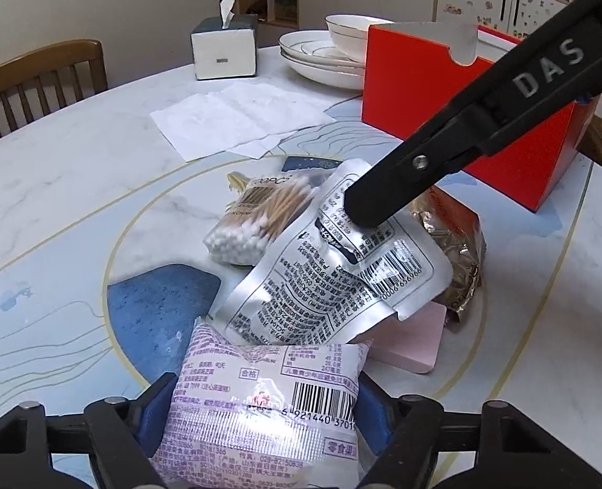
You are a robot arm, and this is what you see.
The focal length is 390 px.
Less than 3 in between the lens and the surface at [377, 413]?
no
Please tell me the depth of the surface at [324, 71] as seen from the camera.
17.0 in
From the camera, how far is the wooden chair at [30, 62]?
30.9 in
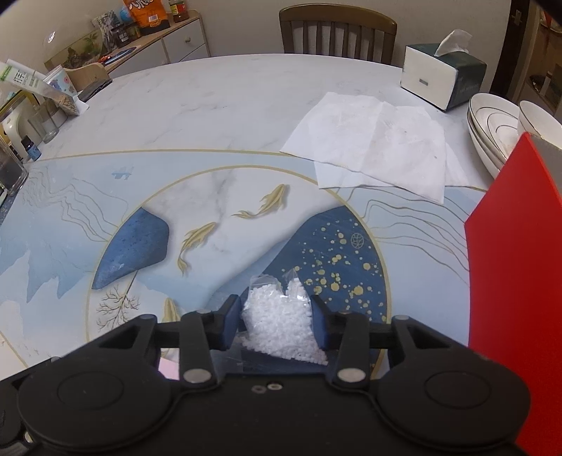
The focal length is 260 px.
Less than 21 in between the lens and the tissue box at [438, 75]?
yes
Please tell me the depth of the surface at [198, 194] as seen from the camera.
9.2 in
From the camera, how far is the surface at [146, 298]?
7.2 in
